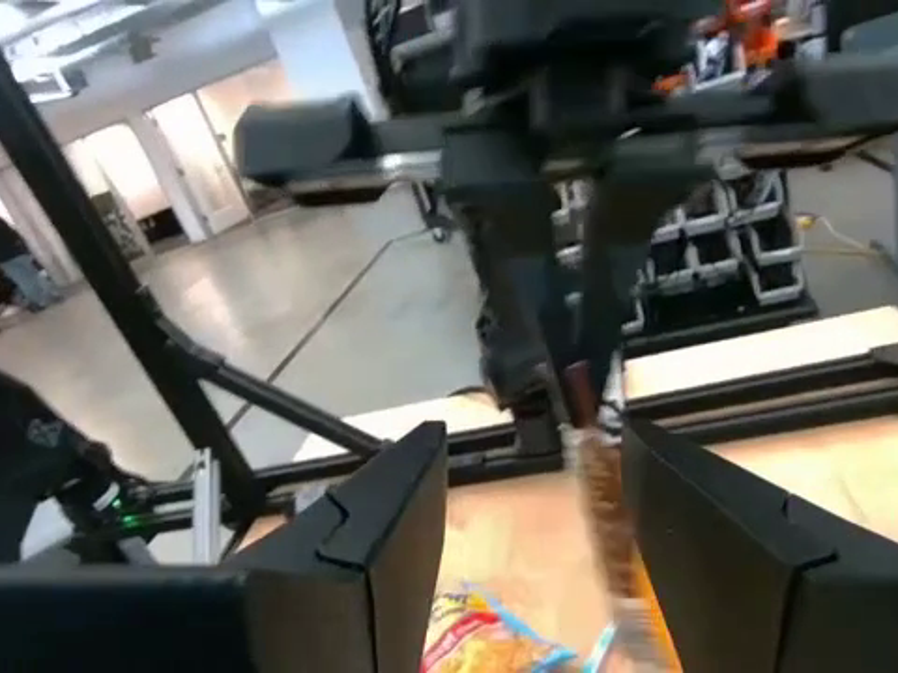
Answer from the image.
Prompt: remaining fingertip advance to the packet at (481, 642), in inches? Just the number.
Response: 8.4

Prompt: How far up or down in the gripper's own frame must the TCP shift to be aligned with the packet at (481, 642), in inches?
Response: 11.0 down

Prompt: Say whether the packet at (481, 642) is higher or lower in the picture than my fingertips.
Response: lower

